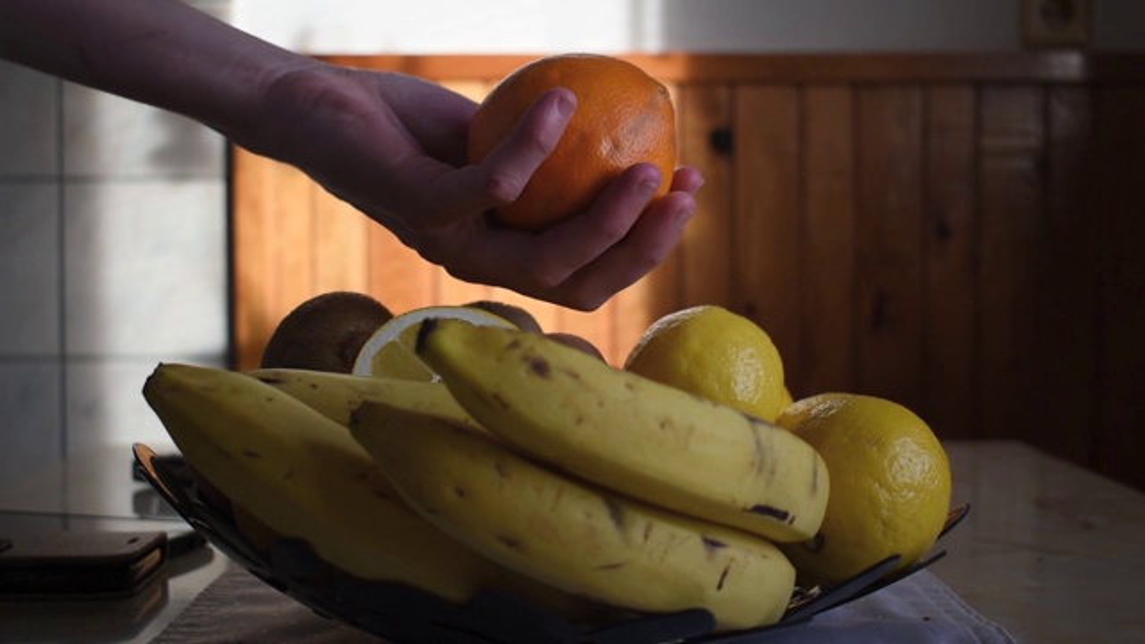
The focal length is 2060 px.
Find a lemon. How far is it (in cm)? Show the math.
Pixel: (870, 485)
Opposite edges: (868, 396), (870, 566)
Span in pixels = sqrt((870 - 868)^2 + (566 - 396)^2) = 170 px
Physical span: about 6.3 cm
Depth = focal length * physical span / span in pixels = 2060 * 6.3 / 170 = 76.3 cm
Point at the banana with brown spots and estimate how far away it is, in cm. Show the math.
Pixel: (573, 525)
Opposite edges: (351, 432), (784, 607)
Span in pixels = sqrt((784 - 351)^2 + (607 - 432)^2) = 467 px
Physical span: about 14.4 cm
Depth = focal length * physical span / span in pixels = 2060 * 14.4 / 467 = 63.5 cm
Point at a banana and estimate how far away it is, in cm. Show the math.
Pixel: (319, 485)
Opposite edges: (147, 381), (580, 614)
Span in pixels = sqrt((580 - 147)^2 + (614 - 381)^2) = 492 px
Physical span: about 15.9 cm
Depth = focal length * physical span / span in pixels = 2060 * 15.9 / 492 = 66.6 cm
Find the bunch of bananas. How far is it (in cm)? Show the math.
Pixel: (508, 474)
Opposite edges: (154, 410), (820, 523)
Span in pixels = sqrt((820 - 154)^2 + (523 - 410)^2) = 676 px
Physical span: about 21.4 cm
Depth = focal length * physical span / span in pixels = 2060 * 21.4 / 676 = 65.2 cm
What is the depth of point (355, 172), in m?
1.033
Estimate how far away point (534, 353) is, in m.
0.625
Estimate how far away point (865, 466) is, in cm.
76.2
